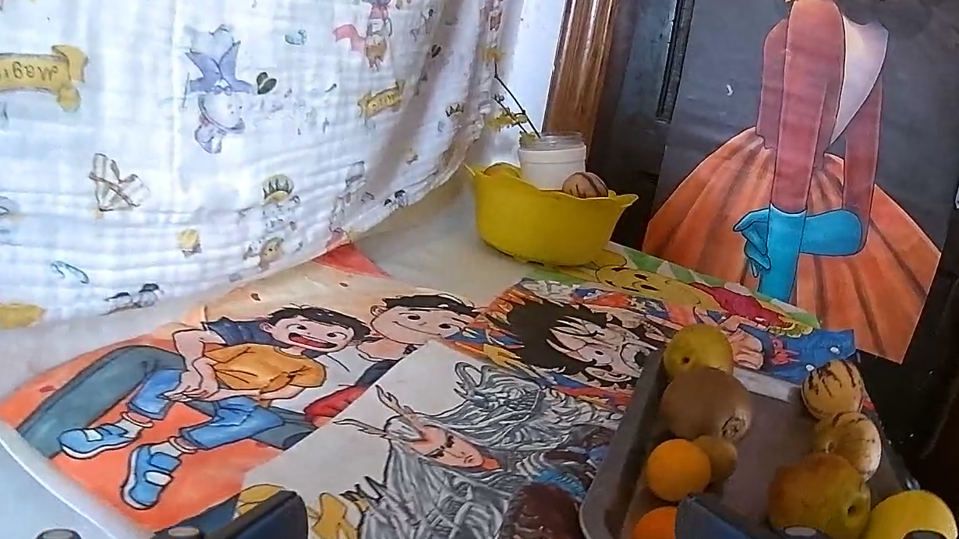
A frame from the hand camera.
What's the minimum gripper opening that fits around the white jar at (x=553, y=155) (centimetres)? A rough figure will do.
Maybe 8 cm.
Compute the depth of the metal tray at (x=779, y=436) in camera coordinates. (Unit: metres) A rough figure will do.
I'd estimate 0.37 m.
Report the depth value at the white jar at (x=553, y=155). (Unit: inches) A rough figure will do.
Close to 25 in.
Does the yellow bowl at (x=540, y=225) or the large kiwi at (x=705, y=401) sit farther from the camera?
It's the yellow bowl.
